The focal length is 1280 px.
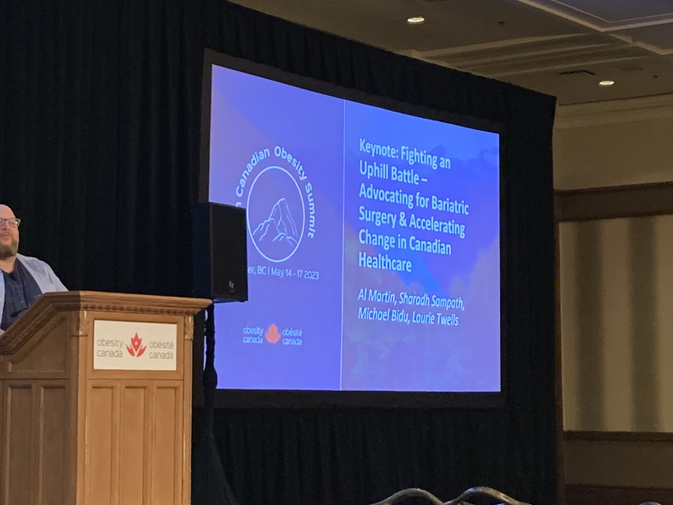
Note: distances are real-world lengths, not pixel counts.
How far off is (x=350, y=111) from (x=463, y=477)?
8.90 ft

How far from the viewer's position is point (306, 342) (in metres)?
7.36

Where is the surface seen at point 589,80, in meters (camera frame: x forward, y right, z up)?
(10.06, 1.97, 1.34)

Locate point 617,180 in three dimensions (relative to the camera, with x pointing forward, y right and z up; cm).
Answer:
(1082, 234, 60)

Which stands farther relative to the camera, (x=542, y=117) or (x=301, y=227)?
(x=542, y=117)

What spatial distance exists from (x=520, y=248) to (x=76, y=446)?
17.7ft

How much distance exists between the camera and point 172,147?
22.1ft

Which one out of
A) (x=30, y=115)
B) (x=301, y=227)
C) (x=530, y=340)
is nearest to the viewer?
(x=30, y=115)

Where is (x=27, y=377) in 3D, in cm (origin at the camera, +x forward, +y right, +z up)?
(487, -118, -48)

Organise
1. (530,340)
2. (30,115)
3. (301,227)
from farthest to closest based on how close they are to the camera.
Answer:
(530,340) > (301,227) > (30,115)

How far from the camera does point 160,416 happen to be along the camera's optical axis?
5.02 m

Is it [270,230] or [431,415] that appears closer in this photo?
[270,230]

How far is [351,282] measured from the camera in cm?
773

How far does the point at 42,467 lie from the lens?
4772 millimetres

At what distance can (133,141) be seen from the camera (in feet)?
21.6

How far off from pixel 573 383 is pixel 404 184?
138 inches

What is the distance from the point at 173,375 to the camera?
16.6 ft

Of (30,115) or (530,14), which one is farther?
(530,14)

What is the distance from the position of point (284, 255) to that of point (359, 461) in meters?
1.54

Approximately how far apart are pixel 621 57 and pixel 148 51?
3990 mm

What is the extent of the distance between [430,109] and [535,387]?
7.75 ft

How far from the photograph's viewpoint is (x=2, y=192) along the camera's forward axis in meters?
6.05

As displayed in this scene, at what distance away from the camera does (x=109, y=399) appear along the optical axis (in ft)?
15.7
